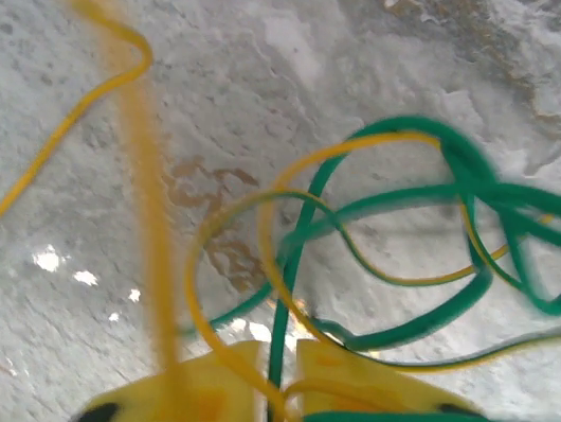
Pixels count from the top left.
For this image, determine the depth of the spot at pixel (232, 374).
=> 74 mm
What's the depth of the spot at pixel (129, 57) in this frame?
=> 89 mm
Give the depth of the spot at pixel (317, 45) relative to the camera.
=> 93 mm
